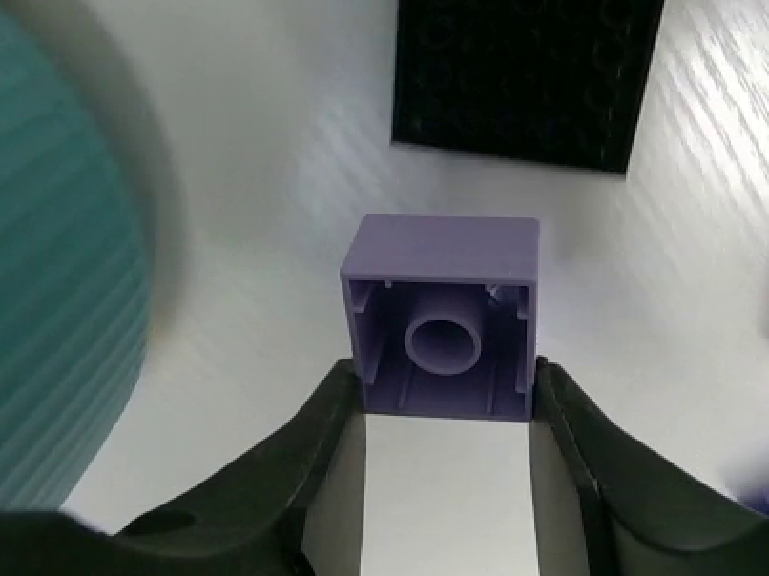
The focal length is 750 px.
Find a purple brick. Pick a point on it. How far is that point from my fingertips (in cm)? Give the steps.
Where the fingertips would meet: pixel (450, 378), depth ~ 14.9 cm
Purple brick: pixel (439, 287), depth ~ 13.0 cm
Ahead = object depth - fingertip depth = 13.0 - 14.9 = -1.9 cm
Right of the fingertips ~ -0.1 cm
Down from the fingertips ~ -1.8 cm
Total distance = sqrt(ahead**2 + right**2 + down**2) = sqrt((-1.9)**2 + (-0.1)**2 + (-1.8)**2) = 2.6 cm
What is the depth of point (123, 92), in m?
0.159
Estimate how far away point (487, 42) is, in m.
0.141
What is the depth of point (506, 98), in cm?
14.5
